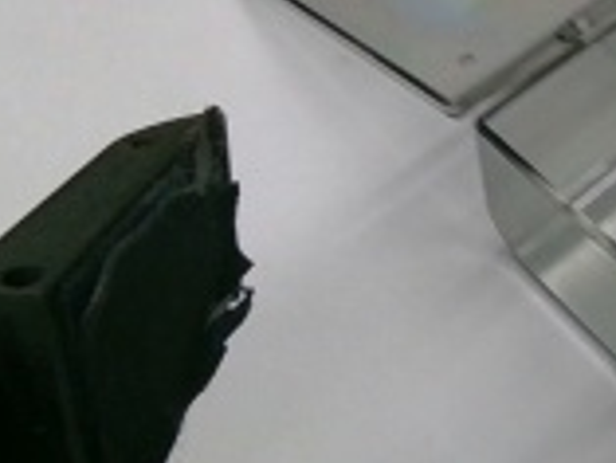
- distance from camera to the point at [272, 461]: 186 mm
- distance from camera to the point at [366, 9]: 242 mm
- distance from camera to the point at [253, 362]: 198 mm
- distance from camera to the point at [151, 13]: 259 mm
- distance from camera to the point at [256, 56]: 242 mm
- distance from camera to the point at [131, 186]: 87 mm
